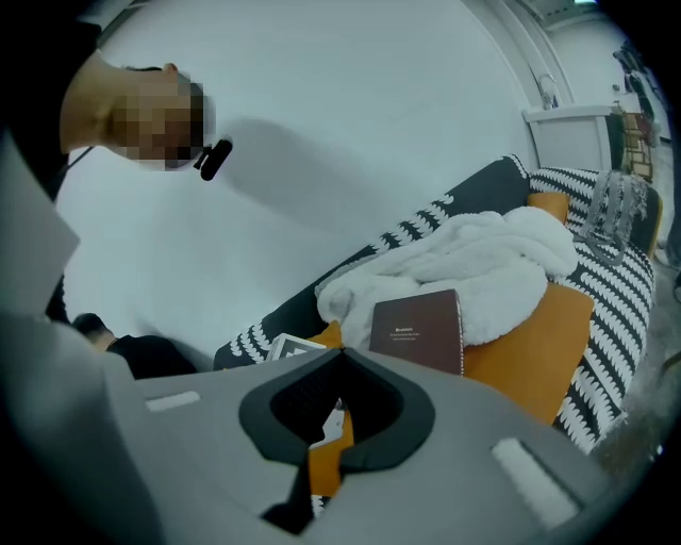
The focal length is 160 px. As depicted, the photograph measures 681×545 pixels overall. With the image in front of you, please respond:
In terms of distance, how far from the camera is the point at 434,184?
44.7 cm

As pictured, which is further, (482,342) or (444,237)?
(444,237)

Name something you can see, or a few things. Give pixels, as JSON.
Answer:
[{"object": "book", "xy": [417, 331]}]

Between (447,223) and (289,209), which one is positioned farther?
(289,209)

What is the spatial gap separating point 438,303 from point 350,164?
15.37 inches

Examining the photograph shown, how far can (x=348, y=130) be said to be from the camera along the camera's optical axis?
35.1 centimetres

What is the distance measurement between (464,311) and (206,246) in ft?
2.055

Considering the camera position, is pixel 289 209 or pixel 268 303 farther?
pixel 268 303

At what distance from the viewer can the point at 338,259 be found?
1.557ft

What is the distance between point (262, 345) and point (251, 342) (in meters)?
0.051

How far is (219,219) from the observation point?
36.7 cm

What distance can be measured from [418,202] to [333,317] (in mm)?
418

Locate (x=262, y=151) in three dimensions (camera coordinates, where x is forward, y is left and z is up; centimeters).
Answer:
(33.1, 21.2, 29.6)

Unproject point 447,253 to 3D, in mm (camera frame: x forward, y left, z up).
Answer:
(299, -208, 29)

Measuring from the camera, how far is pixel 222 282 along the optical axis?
42.8cm

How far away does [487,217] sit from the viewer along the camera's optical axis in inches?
12.08

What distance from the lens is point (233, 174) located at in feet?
1.097

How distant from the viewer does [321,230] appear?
0.437 meters
